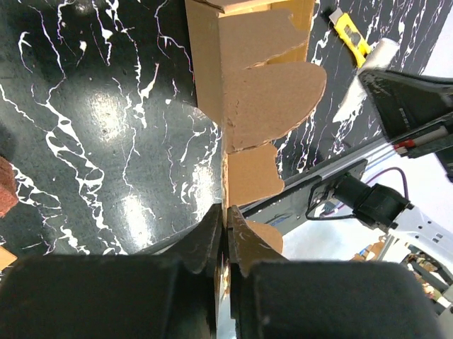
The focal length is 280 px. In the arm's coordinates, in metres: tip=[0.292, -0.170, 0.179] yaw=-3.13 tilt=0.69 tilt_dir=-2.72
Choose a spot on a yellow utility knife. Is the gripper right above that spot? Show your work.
Yellow utility knife: at (350, 34)
Spot straight below the gripper: (118, 109)
Offset right in the picture ≈ 0.331 m
Offset up in the picture ≈ 0.042 m
Picture right, in the arm's axes = (cos(yaw), sin(yaw)) = (cos(-3.13), sin(-3.13)) = (-1.000, -0.012)
Picture up, in the arm's axes = (-sin(yaw), cos(yaw)) = (0.012, -1.000)
Move = offset right × picture right + offset up × picture up = 0.331 × (-1.000, -0.012) + 0.042 × (0.012, -1.000) = (-0.330, -0.046) m
New position = tip + move = (0.292, -0.170) + (-0.330, -0.046) = (-0.038, -0.216) m
Length of the move = √((-0.330)² + (-0.046)²) = 0.333 m
Lined up (within 0.02 m)? 0.333 ≥ 0.02, so no
